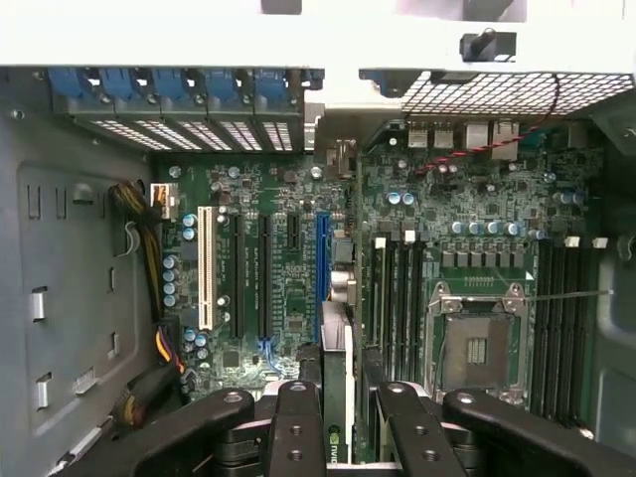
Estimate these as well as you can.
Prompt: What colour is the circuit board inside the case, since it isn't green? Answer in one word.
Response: Green

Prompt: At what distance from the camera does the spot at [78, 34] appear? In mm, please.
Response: 129 millimetres

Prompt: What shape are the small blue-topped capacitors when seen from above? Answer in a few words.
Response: Round, like small discs

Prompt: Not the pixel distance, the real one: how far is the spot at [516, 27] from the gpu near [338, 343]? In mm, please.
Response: 125 millimetres

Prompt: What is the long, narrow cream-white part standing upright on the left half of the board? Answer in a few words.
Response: An expansion card slot

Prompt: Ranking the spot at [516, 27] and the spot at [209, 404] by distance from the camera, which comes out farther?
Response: the spot at [516, 27]

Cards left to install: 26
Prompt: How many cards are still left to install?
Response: There are 26 cards left to install.

